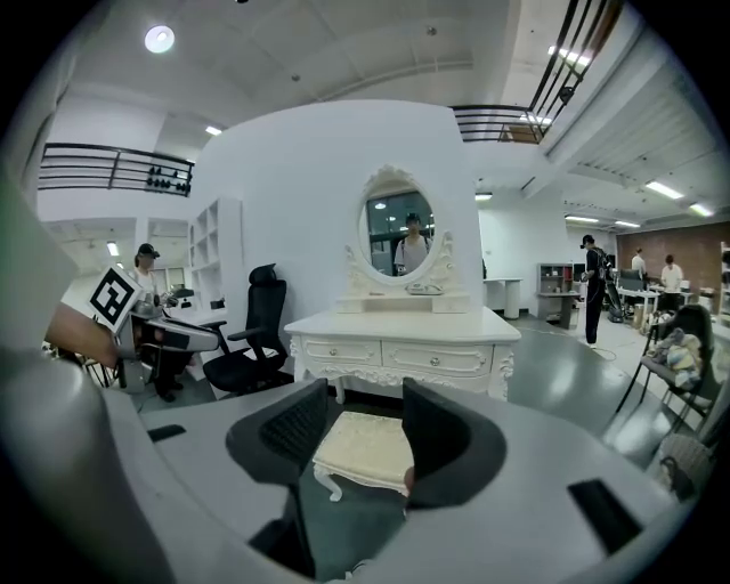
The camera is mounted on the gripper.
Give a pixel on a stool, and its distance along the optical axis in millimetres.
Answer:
column 366, row 448, 453 mm
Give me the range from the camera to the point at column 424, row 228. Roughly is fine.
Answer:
around 879 mm
